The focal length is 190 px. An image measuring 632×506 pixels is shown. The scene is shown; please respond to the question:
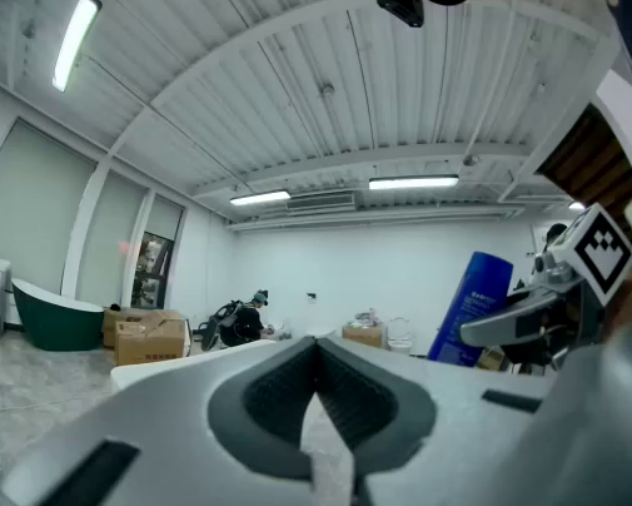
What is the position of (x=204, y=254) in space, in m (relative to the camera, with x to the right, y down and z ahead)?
(-2.318, 0.058, 3.613)

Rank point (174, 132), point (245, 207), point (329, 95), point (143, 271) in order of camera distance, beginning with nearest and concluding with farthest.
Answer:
1. point (329, 95)
2. point (174, 132)
3. point (143, 271)
4. point (245, 207)

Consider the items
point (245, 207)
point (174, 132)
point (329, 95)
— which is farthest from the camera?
point (245, 207)

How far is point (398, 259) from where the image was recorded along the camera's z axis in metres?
3.162

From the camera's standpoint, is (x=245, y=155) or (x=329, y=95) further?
(x=245, y=155)

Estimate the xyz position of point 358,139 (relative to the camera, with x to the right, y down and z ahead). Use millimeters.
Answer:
(498, -1321, 1959)

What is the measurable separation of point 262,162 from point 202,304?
9.841 feet

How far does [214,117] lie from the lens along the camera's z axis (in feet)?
5.324

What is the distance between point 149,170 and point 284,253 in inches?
114.04

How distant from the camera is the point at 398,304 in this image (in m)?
3.004

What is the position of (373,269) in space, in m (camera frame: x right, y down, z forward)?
(1.022, 0.306, 3.275)

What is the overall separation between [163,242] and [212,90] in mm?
2756

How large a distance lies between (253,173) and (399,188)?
92.28 inches

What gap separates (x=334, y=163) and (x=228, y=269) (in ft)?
11.123

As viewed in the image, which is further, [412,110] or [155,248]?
[155,248]

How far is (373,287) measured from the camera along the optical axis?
3.209m

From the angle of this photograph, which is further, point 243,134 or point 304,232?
point 304,232

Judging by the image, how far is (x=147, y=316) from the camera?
5.866 feet

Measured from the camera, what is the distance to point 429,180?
2.008m

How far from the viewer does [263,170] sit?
2.556 meters

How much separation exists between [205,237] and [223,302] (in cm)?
149.6

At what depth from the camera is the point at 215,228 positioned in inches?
153.41

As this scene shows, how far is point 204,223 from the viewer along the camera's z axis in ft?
11.841
